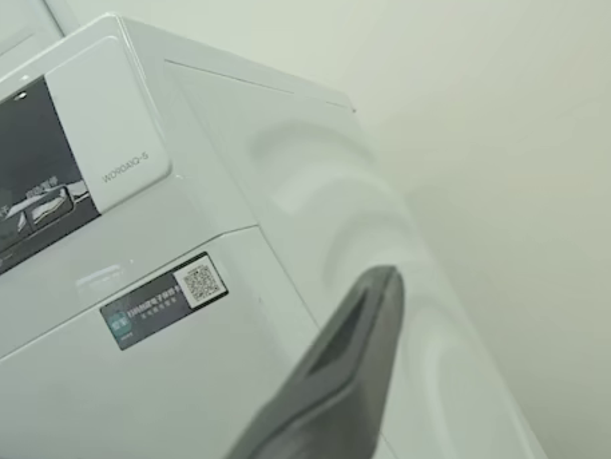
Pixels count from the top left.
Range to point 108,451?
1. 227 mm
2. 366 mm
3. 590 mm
2. 366 mm
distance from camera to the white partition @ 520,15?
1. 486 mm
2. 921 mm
2. 921 mm
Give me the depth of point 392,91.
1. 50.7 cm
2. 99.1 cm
2. 99.1 cm
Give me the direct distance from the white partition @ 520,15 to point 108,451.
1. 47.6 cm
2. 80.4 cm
2. 80.4 cm
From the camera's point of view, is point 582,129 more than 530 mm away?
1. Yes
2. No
1. Yes
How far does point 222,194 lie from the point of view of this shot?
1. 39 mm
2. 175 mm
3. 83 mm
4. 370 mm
4. 370 mm
